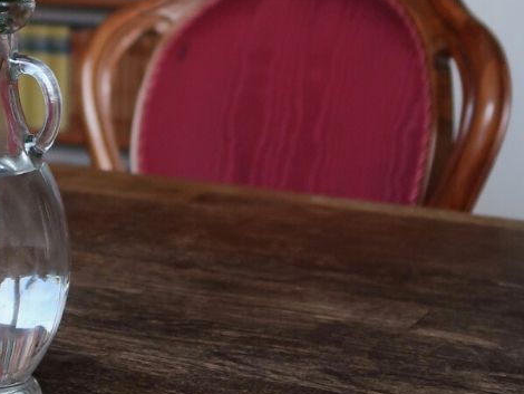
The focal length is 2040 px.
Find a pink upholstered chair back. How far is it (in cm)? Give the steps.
Pixel: (309, 71)
Edges: (85, 58), (506, 82)
Size in the image = sqrt((506 - 85)**2 + (82 - 58)**2) = 422 px
Actual size ~ 48.9 cm
Depth = focal length * actual size / size in the image = 2040 * 48.9 / 422 = 236.4 cm
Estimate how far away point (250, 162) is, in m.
2.39
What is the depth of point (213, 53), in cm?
240.7
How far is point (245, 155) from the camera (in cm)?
239.6
